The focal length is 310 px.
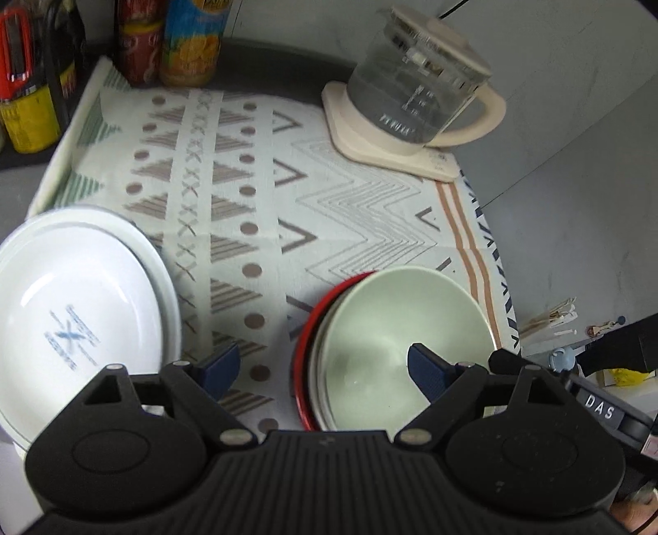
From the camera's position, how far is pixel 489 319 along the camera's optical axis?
14.62 inches

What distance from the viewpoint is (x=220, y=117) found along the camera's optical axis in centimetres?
31.9

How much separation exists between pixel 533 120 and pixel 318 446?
851 mm

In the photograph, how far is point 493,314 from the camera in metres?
0.377

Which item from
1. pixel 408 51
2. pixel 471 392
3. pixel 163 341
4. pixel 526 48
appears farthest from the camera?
pixel 526 48

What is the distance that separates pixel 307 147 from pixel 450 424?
34.7 cm

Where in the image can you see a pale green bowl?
(394, 329)

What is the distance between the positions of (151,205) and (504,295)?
1.523 feet

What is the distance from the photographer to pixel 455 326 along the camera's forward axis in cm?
21.4

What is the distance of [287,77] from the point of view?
0.379 metres

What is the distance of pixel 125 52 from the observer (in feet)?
0.786

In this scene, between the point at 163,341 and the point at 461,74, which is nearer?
the point at 163,341

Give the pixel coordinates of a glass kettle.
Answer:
(415, 86)

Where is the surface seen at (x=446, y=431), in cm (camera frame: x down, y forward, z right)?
(3.8, 6.2, 2.9)

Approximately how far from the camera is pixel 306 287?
0.284 m

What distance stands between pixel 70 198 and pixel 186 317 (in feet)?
0.577

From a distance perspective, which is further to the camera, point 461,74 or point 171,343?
point 461,74

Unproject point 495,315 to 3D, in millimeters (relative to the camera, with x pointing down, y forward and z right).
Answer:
(59, 379, 238)

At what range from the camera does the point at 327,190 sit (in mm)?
339

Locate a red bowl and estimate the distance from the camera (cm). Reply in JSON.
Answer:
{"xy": [306, 350], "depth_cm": 18.3}
